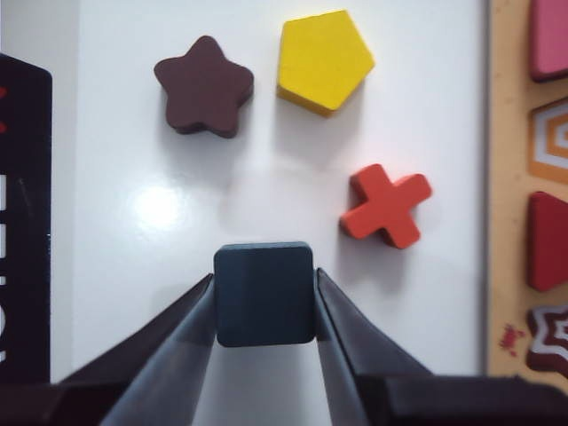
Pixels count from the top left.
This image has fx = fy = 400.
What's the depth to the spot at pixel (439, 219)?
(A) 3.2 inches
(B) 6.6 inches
(B)
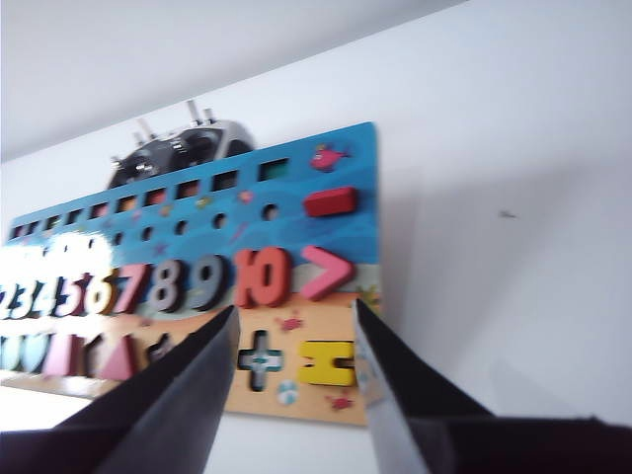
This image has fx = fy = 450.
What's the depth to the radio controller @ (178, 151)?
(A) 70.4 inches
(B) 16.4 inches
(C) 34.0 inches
(B)
